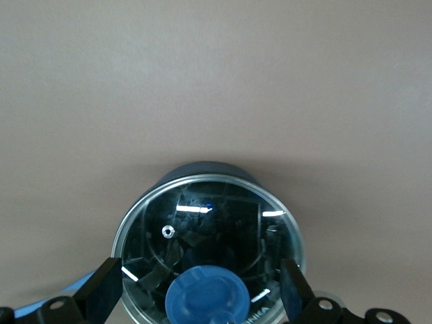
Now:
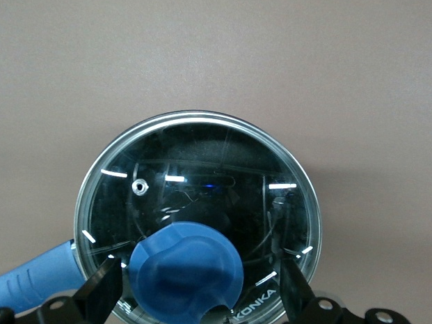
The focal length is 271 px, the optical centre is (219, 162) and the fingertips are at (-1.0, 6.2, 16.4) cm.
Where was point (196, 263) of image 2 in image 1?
[213, 293]
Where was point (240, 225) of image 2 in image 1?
[238, 247]
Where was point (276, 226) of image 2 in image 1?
[269, 251]
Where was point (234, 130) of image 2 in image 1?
[230, 183]
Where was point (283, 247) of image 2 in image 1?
[275, 268]
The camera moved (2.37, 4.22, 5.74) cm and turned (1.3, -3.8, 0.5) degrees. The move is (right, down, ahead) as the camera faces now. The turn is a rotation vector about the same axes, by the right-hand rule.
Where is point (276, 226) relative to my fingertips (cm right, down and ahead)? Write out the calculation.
Match in image 1: (269, 251)
Lens distortion: small
Corrected for the turn = (269, 251) rotated by (-1.3, 3.8, -0.5) degrees = (289, 259)
Disparity in y = 259 − 226 = 33 px
Pixels from centre = 259 − 162 = 97 px
Depth = (focal length × move down − pixels from centre × move ahead) ÷ disparity = (271 × 4.22 − 97 × 5.74) ÷ 33 = (1143.62 − 556.78) ÷ 33 = 586.84 ÷ 33 = 17.8 cm
Right of the camera = (x − centre x) × depth ÷ focal length = (276 − 219) × 17.8 ÷ 271 = 3.7 cm
Down from the camera = (y − centre y) × depth ÷ focal length = (226 − 162) × 17.8 ÷ 271 = 4.2 cm
From the fingertips = (right, down, depth) − fingertips = (3.7, 4.2, 17.8) − (-1.0, 6.2, 16.4) = (4.7, -2.0, 1.4) cm
Between the fingers? maybe
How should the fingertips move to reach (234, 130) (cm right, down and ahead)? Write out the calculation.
Match in image 1: (230, 183)
Lens distortion: small
Corrected for the turn = (230, 183) rotated by (-1.3, 3.8, -0.5) degrees = (248, 189)
Disparity in y = 189 − 130 = 59 px
Pixels from centre = 189 − 162 = 27 px
Depth = (focal length × move down − pixels from centre × move ahead) ÷ disparity = (271 × 4.22 − 27 × 5.74) ÷ 59 = (1143.62 − 154.98) ÷ 59 = 988.64 ÷ 59 = 16.8 cm
Right of the camera = (x − centre x) × depth ÷ focal length = (234 − 219) × 16.8 ÷ 271 = 0.9 cm
Down from the camera = (y − centre y) × depth ÷ focal length = (130 − 162) × 16.8 ÷ 271 = -2.0 cm
From the fingertips = (right, down, depth) − fingertips = (0.9, -2.0, 16.8) − (-1.0, 6.2, 16.4) = (1.9, -8.2, 0.4) cm
Between the fingers? no
